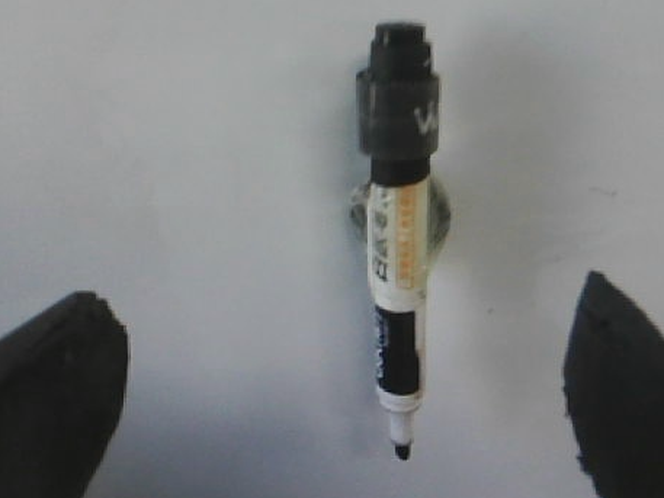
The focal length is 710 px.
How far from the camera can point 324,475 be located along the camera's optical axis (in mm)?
271

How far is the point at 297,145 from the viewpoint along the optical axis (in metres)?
0.21

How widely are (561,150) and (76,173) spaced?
0.15 metres

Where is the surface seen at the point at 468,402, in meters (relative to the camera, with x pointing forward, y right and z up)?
(0.248, 0.047, -0.052)

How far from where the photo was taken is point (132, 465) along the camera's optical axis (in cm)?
27.9

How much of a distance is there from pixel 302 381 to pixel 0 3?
0.502ft

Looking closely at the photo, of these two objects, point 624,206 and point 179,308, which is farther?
point 179,308

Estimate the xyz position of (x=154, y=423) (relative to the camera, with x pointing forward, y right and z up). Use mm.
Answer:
(269, -64, -63)

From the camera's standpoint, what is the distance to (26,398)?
88 mm

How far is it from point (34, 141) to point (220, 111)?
61mm

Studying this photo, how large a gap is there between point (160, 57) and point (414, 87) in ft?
0.27

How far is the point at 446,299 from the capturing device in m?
0.23

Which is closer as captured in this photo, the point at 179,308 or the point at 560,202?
the point at 560,202

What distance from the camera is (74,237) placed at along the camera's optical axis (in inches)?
9.35

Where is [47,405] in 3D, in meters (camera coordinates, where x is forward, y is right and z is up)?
(0.092, -0.035, -0.019)

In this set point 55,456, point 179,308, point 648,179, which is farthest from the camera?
point 179,308

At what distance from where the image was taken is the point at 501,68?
0.642ft

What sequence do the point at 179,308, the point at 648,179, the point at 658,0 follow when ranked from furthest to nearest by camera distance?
the point at 179,308
the point at 648,179
the point at 658,0

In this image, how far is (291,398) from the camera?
0.26m

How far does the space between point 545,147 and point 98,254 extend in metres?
0.15

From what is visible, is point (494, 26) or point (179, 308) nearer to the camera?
point (494, 26)

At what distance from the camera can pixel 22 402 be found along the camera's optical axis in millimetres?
87

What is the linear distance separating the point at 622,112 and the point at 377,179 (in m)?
0.07
